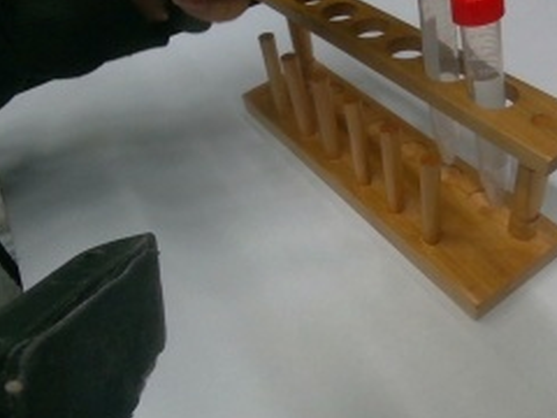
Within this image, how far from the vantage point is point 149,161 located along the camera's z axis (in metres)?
0.379

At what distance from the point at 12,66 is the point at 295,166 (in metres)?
0.166

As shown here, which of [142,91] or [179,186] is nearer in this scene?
[179,186]

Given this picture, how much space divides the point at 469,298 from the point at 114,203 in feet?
0.785

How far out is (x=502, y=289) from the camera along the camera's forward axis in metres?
0.229

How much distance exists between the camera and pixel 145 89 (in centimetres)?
45.1

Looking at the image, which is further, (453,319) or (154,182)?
(154,182)

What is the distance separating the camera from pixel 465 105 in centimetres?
21.9

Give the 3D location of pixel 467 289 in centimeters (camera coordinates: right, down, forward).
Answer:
(9.2, 3.9, 23.3)

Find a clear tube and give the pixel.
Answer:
[439, 35]

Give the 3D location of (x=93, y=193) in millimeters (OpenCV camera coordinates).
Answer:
(-123, -10, 366)

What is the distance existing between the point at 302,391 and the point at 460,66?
0.562ft

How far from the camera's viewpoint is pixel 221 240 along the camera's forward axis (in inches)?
12.29

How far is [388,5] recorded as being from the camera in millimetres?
471

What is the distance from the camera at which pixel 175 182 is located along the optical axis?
0.359 meters

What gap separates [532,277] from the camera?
0.246m

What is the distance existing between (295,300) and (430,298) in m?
0.071

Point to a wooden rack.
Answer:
(411,179)
